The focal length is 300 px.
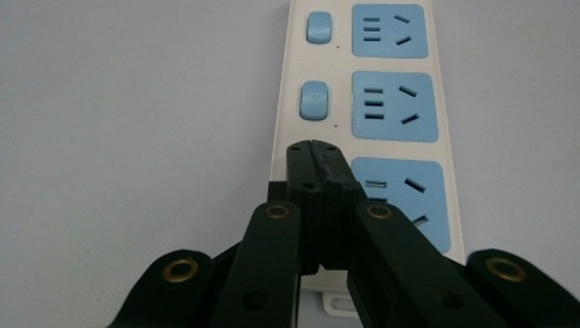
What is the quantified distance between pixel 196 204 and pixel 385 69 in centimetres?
10.7

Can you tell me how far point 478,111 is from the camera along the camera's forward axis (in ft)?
0.503

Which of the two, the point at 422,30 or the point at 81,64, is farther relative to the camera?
the point at 81,64

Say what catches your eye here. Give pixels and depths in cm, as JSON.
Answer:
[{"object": "white power strip", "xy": [292, 116], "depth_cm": 12.5}]

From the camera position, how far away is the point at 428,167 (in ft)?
0.368

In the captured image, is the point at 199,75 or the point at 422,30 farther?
the point at 199,75

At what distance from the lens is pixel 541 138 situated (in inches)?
5.74

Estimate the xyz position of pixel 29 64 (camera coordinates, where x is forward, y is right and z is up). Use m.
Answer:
(0.181, -0.160, 0.061)

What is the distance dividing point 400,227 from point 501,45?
0.161 m

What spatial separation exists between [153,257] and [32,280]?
0.056m

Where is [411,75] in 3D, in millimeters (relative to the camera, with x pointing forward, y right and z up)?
(128, 52, 38)

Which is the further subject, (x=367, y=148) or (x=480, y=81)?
(x=480, y=81)

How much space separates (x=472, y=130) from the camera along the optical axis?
0.490ft

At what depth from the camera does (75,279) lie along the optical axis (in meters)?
0.132

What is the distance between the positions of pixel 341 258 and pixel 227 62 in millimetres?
136

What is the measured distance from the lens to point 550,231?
0.129 metres

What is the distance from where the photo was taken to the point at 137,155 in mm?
154

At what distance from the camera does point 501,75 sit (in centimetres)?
16.1
